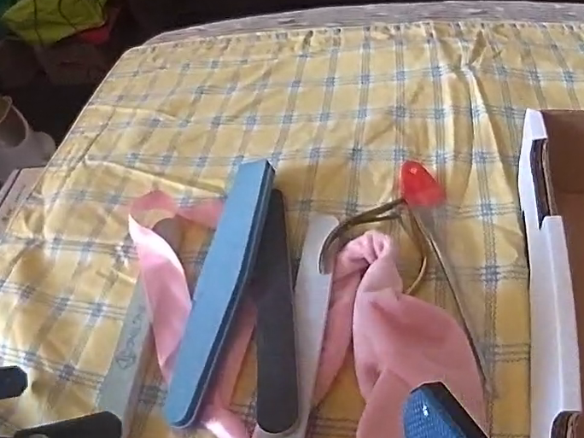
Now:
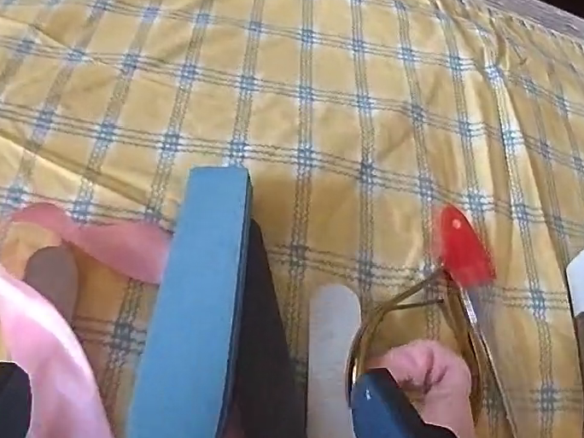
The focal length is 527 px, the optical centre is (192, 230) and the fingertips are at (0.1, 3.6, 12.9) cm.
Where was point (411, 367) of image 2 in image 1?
[360, 248]
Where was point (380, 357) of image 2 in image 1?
[344, 247]
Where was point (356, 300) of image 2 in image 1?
[337, 222]
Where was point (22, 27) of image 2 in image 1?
[152, 112]
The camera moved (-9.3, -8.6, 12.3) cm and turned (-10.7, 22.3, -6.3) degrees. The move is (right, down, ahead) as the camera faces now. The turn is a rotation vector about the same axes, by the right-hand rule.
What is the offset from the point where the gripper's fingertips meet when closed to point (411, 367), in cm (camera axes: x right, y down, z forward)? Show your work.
In image 1: (360, 248)
Lens distortion: noticeable, but triangulation still works here
Corrected for the turn = (360, 248) rotated by (10.7, -22.3, 6.3) degrees = (152, 156)
Disparity in x = 152 - 411 = -259 px
Pixels from centre = 152 - 192 = -40 px
Depth = (focal length * move right - pixels from centre * move ahead) / disparity = (527 * (-9.3) - (-40) * 12.3) / (-259) = (-4901.1 - (-492)) / (-259) = -4409.1 / (-259) = 17.0 cm
Right of the camera: about 7.7 cm
Down from the camera: about 4.8 cm
Offset = (right, down, depth) - fingertips = (7.7, 4.8, 17.0) - (0.1, 3.6, 12.9) = (7.6, 1.2, 4.1) cm
Between the fingers? no
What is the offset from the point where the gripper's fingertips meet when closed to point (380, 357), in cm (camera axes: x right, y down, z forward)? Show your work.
In image 1: (344, 247)
Lens distortion: noticeable, but triangulation still works here
Corrected for the turn = (344, 247) rotated by (10.7, -22.3, 6.3) degrees = (138, 153)
Disparity in x = 138 - 380 = -242 px
Pixels from centre = 138 - 192 = -54 px
Depth = (focal length * move right - pixels from centre * move ahead) / disparity = (527 * (-9.3) - (-54) * 12.3) / (-242) = (-4901.1 - (-664.2)) / (-242) = -4236.9 / (-242) = 17.5 cm
Right of the camera: about 6.7 cm
Down from the camera: about 4.5 cm
Offset = (right, down, depth) - fingertips = (6.7, 4.5, 17.5) - (0.1, 3.6, 12.9) = (6.6, 0.9, 4.6) cm
Between the fingers? no
